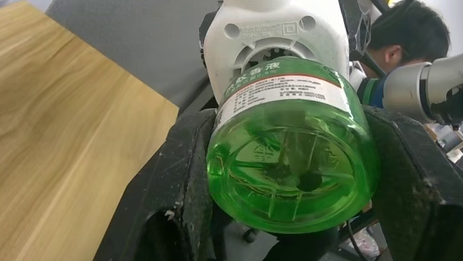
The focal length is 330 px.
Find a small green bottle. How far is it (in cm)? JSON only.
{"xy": [293, 168], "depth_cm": 8.2}
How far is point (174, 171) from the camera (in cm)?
6.6
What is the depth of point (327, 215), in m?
0.09
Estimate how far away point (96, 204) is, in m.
0.34
